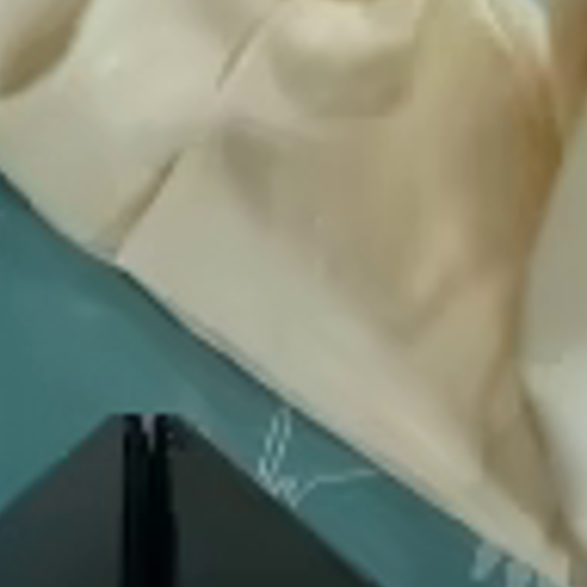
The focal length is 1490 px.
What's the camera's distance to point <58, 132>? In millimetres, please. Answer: 388 mm
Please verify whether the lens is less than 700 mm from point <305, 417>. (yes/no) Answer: yes
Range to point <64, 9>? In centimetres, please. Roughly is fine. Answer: 40 cm
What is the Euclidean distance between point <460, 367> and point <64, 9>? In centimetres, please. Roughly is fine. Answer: 16 cm
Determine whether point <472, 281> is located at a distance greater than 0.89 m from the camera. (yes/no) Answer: no
